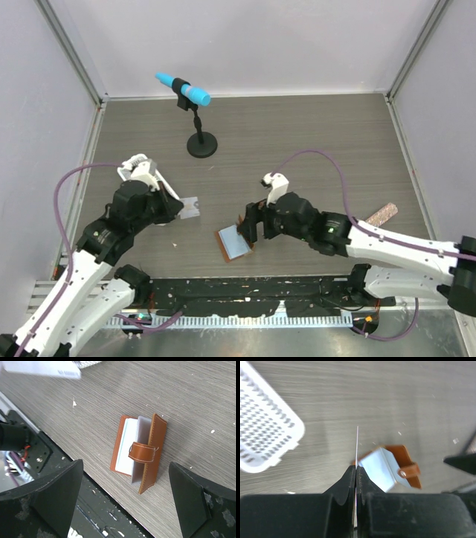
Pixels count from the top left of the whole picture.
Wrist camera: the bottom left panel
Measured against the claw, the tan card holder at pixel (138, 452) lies right.
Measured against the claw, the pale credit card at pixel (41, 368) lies left.
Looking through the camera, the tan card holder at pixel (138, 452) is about 20.3 cm away.
